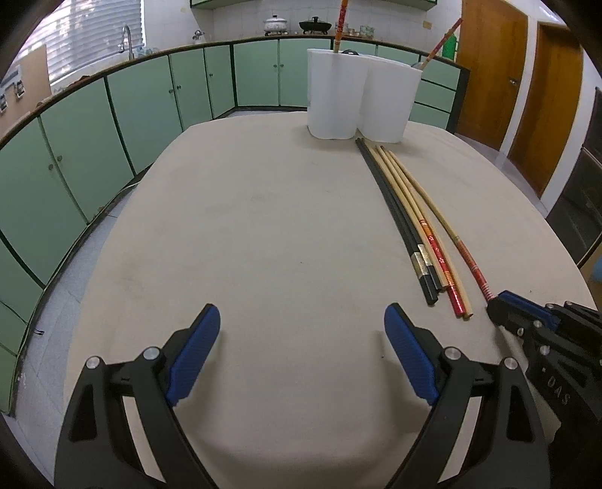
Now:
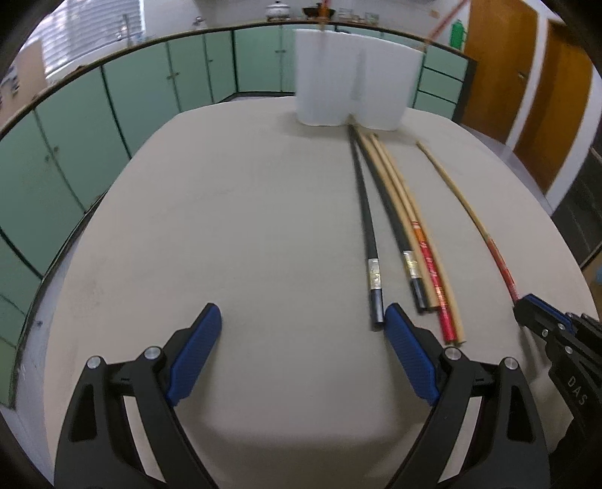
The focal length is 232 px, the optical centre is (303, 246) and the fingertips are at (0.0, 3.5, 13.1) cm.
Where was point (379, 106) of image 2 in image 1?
[384, 120]
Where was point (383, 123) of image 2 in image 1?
[388, 136]
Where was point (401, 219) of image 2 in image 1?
[410, 218]
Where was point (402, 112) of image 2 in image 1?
[404, 125]
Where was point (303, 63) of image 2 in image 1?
[319, 82]
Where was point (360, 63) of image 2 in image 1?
[368, 81]
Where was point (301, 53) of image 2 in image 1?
[314, 73]
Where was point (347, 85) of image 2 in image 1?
[356, 101]
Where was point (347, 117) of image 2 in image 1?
[356, 131]
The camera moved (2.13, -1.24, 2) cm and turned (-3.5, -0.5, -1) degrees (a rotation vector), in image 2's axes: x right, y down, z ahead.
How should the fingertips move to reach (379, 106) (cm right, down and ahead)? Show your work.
Same point in image 1: (384, 120)
Lens distortion: too large to triangulate
Depth by eye ≈ 23.0 cm
Right of the camera ≈ 9.0 cm
Down from the camera ≈ -16.8 cm
Offset = (right, down, depth) − fingertips = (9.0, -16.8, 23.0) − (0.0, 3.5, 13.1) = (9.0, -20.3, 9.9) cm
If I closed now, would that point be between the fingertips? no
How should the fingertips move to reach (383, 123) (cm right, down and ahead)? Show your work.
Same point in image 1: (388, 136)
Lens distortion: too large to triangulate
Depth by eye ≈ 24.9 cm
Right of the camera ≈ 10.0 cm
Down from the camera ≈ -15.5 cm
Offset = (right, down, depth) − fingertips = (10.0, -15.5, 24.9) − (0.0, 3.5, 13.1) = (10.0, -19.0, 11.8) cm
If I closed now, would that point be between the fingertips? no
